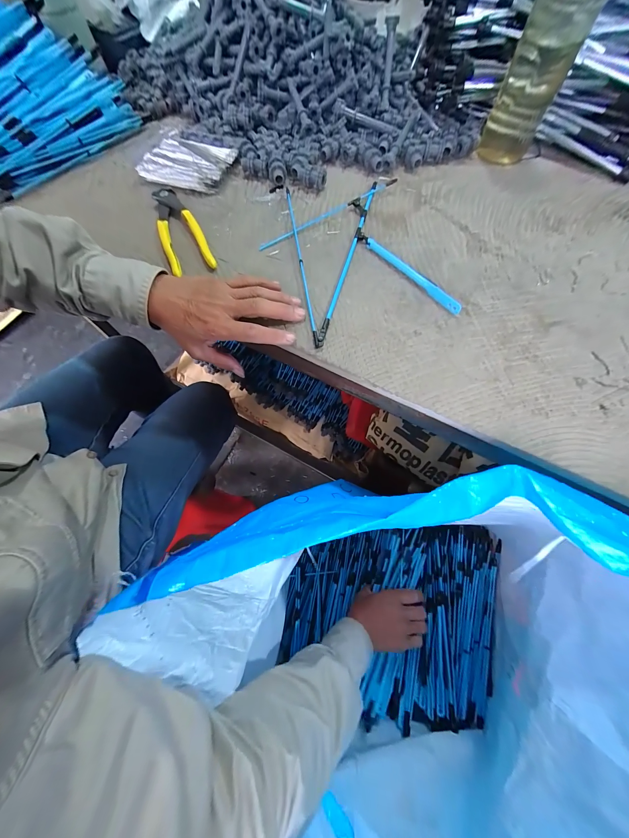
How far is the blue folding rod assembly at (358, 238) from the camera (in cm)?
33.3
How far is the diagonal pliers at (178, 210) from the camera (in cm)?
35.2
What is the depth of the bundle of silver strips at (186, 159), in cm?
40.6
